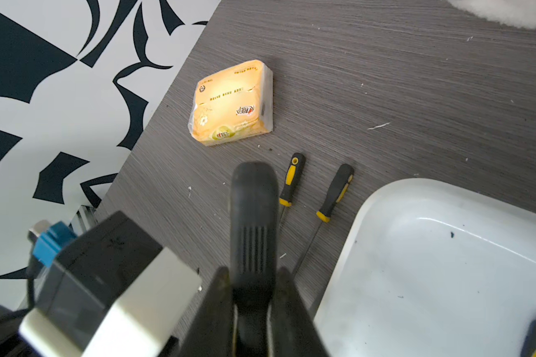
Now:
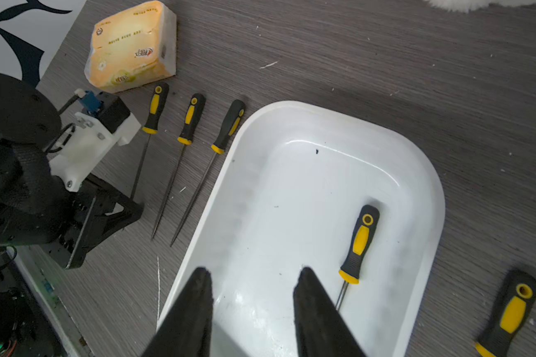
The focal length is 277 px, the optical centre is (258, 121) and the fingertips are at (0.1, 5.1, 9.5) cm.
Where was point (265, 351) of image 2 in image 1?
out of view
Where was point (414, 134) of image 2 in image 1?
out of view
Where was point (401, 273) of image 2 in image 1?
out of view
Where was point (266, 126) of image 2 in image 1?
[390, 206]
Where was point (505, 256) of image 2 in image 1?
out of view
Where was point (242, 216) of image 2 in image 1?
[356, 302]
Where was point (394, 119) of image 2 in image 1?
out of view
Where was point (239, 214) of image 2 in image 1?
[353, 299]
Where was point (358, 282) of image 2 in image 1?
out of view
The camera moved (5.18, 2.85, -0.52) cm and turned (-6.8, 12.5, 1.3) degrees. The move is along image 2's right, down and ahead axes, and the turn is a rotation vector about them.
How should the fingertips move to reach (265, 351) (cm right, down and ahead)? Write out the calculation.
Same point in image 1: out of view, so can't triangulate
Depth ≈ 24.9 cm
Right of the camera ≈ 0.7 cm
Down from the camera ≈ 19.3 cm
From the fingertips = (right, down, depth) - fingertips = (0.7, 19.3, 24.9) - (0.1, 5.1, 9.5) = (0.6, 14.2, 15.4) cm
Between the fingers? no
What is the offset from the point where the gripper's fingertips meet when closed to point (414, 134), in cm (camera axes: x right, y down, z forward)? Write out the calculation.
Same point in image 1: out of view, so can't triangulate
Depth ≈ 25.4 cm
Right of the camera = (x - centre x) × depth / focal length = (414 - 258) × 25.4 / 277 = 14.3 cm
Down from the camera = (y - centre y) × depth / focal length = (134 - 121) × 25.4 / 277 = 1.2 cm
From the fingertips = (right, down, depth) - fingertips = (14.3, 1.2, 25.4) - (0.1, 5.1, 9.5) = (14.2, -3.9, 15.9) cm
Between the fingers? no
